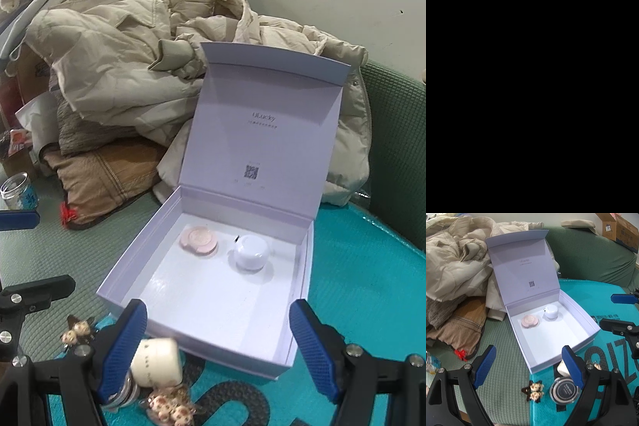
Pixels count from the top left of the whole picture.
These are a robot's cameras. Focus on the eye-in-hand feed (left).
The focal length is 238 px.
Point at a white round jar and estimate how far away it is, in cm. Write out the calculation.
Location: (249, 257)
Opposite edges: (246, 270), (255, 235)
Span in pixels = √((255 − 246)² + (270 − 235)²) = 36 px
Physical span ≈ 5.0 cm
Distance from the camera = focal length × physical span ÷ span in pixels = 238 × 5.0 ÷ 36 = 33.1 cm
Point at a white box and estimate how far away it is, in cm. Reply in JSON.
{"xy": [127, 273], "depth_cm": 28.3}
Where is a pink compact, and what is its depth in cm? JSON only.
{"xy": [198, 239], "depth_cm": 35.0}
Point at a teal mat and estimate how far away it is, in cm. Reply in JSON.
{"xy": [392, 318], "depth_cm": 27.4}
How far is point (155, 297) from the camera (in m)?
0.29
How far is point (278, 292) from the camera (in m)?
0.30
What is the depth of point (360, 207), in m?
0.45
